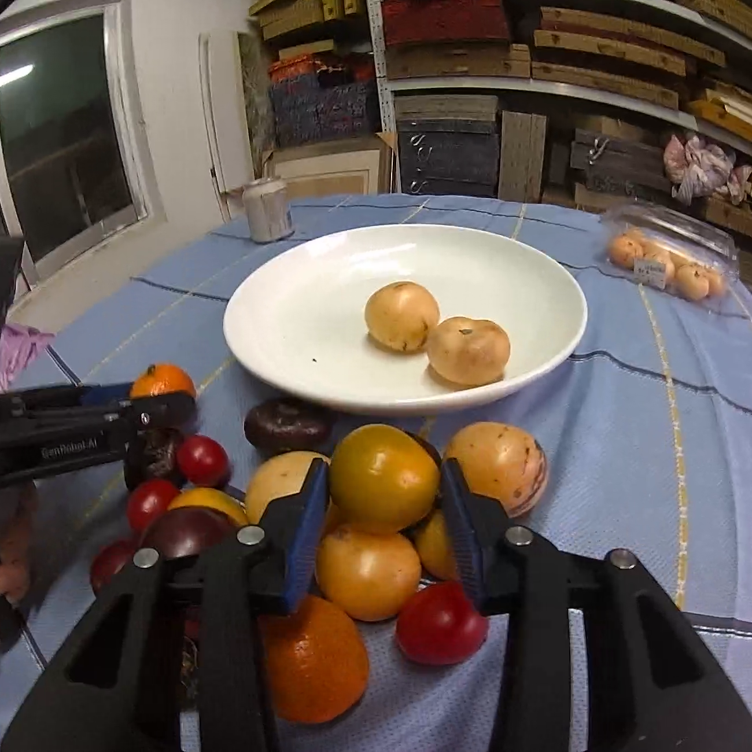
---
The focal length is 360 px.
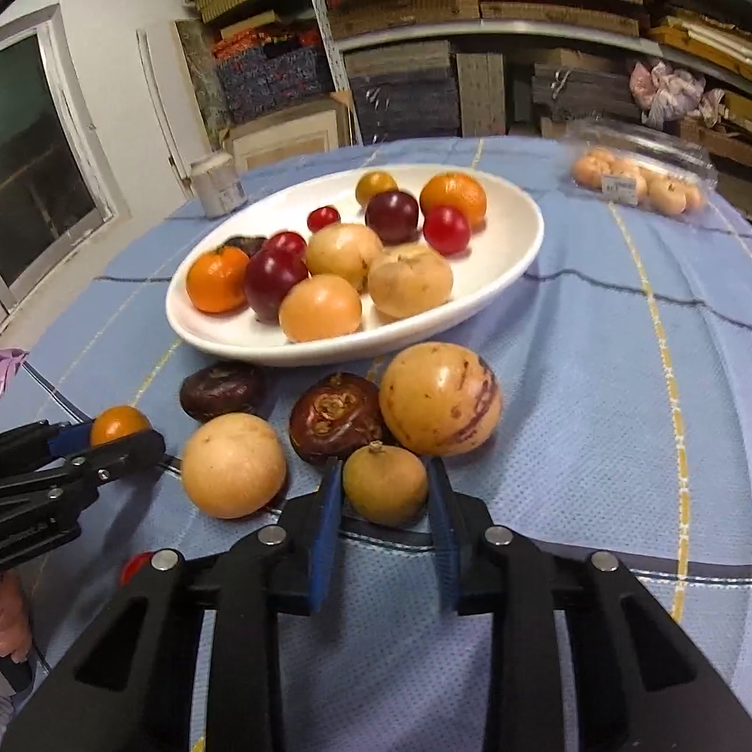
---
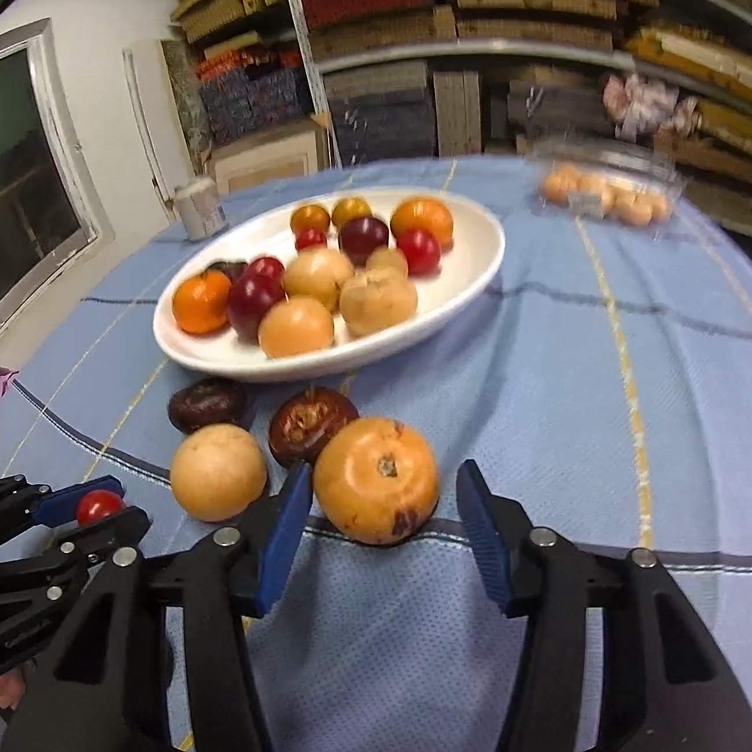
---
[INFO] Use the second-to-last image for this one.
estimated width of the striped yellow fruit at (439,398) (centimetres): 4.4
